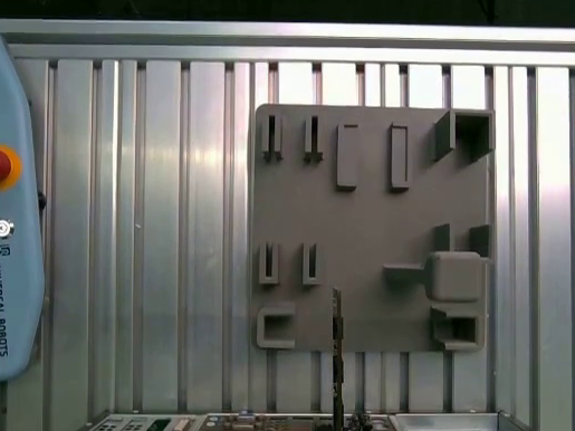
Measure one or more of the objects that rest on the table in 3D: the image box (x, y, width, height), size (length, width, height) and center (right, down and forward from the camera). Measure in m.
gray plastic fixture board: [251, 105, 244, 247], [0.213, 0.210, 0.143], [0.073, 0.004, 0.322] m

